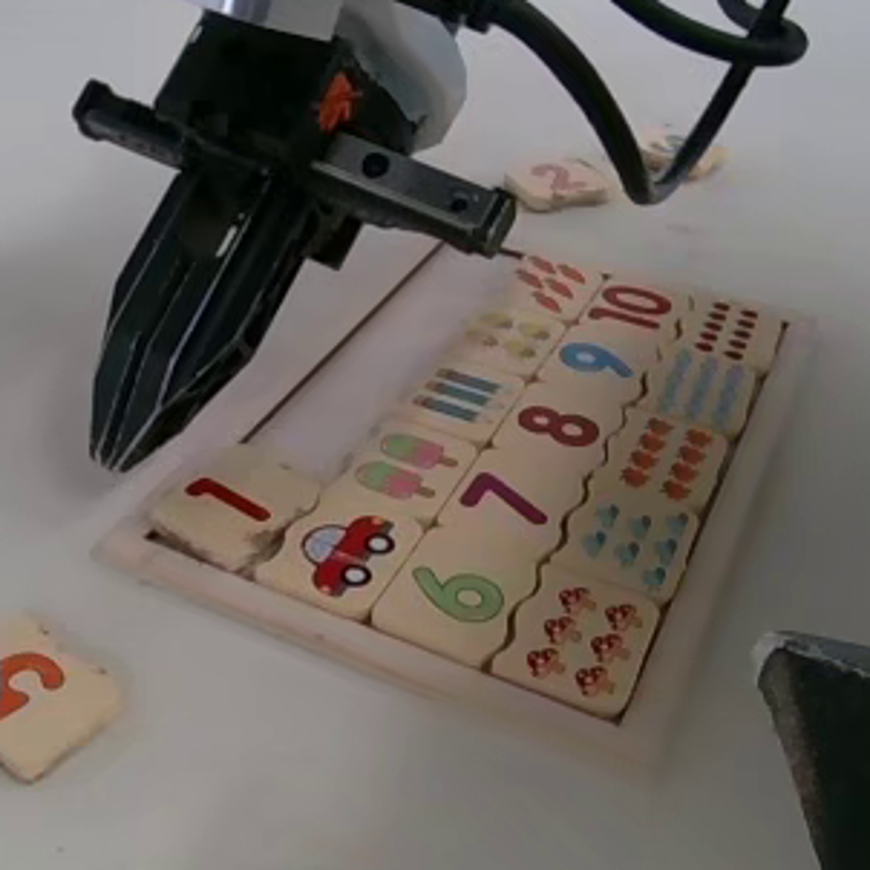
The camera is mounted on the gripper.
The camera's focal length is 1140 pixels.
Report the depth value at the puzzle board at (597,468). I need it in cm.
~28.7 centimetres

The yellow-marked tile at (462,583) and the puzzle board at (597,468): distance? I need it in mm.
~59 millimetres

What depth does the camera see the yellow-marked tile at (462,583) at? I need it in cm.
~25.4 centimetres

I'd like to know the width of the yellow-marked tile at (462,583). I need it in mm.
~25 millimetres

